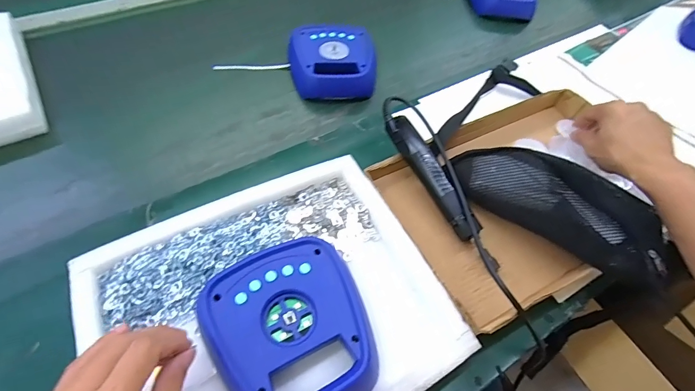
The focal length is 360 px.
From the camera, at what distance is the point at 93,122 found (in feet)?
2.00

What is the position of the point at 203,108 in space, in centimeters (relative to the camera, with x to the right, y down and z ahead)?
(-24.9, -15.1, 62.6)

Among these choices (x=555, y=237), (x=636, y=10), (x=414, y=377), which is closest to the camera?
(x=414, y=377)

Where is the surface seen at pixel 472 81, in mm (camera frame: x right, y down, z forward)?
(231, -210, 670)

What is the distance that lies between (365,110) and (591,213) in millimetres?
372

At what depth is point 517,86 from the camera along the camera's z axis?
66.6cm

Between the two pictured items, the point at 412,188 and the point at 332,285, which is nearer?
the point at 332,285

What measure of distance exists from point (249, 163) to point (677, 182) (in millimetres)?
528

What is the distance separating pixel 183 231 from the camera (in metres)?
0.43

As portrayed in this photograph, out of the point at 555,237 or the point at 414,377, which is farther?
the point at 555,237

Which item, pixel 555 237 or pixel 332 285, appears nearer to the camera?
pixel 332 285

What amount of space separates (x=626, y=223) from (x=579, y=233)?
51mm

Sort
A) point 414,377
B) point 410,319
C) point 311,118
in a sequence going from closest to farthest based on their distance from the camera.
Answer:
point 414,377
point 410,319
point 311,118

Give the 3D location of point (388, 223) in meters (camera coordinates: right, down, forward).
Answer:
(0.052, 0.036, 0.458)

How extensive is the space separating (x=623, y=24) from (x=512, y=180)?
0.60 m

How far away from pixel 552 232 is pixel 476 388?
222 mm

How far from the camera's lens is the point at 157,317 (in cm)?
38.8

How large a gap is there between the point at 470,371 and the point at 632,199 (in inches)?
11.89

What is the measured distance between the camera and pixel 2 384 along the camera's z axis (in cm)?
37.5

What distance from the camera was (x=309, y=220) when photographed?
0.46m

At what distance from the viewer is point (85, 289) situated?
1.246 ft

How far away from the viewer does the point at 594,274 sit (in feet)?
1.42

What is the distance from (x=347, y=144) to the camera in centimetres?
56.9
